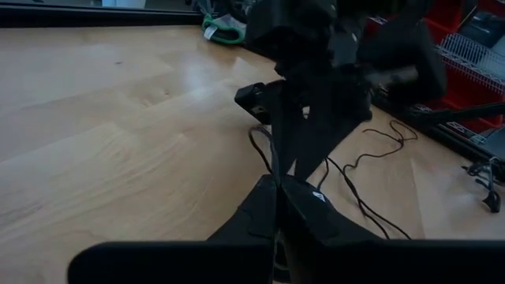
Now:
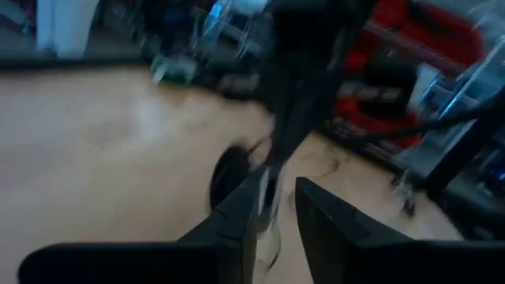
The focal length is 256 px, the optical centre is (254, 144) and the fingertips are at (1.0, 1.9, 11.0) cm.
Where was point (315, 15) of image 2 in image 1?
out of view
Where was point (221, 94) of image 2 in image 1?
[269, 58]
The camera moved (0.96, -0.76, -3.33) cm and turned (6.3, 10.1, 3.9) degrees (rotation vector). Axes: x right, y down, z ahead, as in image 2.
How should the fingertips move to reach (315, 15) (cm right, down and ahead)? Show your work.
Same point in image 1: out of view, so can't triangulate
Depth by eye ≈ 19.8 cm
Right of the camera = (x - centre x) * depth / focal length = (315 - 254) * 19.8 / 256 = 4.7 cm
Down from the camera = (y - centre y) * depth / focal length = (15 - 144) * 19.8 / 256 = -10.0 cm
Offset = (right, down, depth) - fingertips = (4.7, -10.0, 19.8) - (1.0, 1.9, 11.0) = (3.7, -11.9, 8.8) cm
Between the fingers? no
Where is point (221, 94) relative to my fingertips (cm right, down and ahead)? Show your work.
Same point in image 1: (269, 58)
Lens distortion: small
Corrected for the turn = (269, 58) rotated by (-6.3, -10.1, -3.9) degrees = (219, 89)
Disparity in y = 89 - 94 = -5 px, too small to triangulate
Depth by eye ≈ 27.7 cm
Right of the camera = (x - centre x) * depth / focal length = (221 - 254) * 27.7 / 256 = -3.6 cm
Down from the camera = (y - centre y) * depth / focal length = (94 - 144) * 27.7 / 256 = -5.4 cm
Offset = (right, down, depth) - fingertips = (-3.6, -5.4, 27.7) - (1.0, 1.9, 11.0) = (-4.6, -7.3, 16.7) cm
Between the fingers? no
